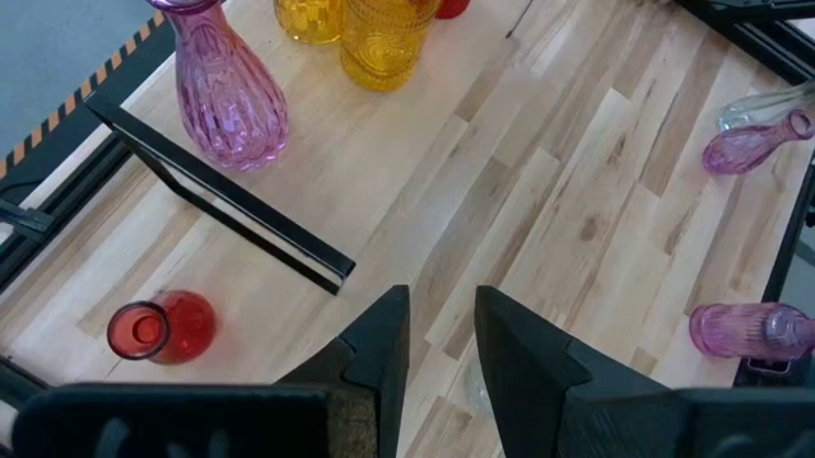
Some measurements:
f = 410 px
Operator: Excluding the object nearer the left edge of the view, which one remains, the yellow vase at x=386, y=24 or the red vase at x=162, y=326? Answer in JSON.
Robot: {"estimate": "the yellow vase"}
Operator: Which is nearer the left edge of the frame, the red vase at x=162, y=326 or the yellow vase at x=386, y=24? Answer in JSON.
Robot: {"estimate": "the red vase"}
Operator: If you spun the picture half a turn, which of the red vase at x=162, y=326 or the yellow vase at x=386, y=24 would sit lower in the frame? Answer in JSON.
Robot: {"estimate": "the yellow vase"}
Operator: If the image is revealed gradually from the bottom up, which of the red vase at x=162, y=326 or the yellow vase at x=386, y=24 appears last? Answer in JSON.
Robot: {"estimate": "the yellow vase"}
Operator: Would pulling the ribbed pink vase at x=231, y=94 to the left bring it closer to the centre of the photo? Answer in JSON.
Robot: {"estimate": "no"}
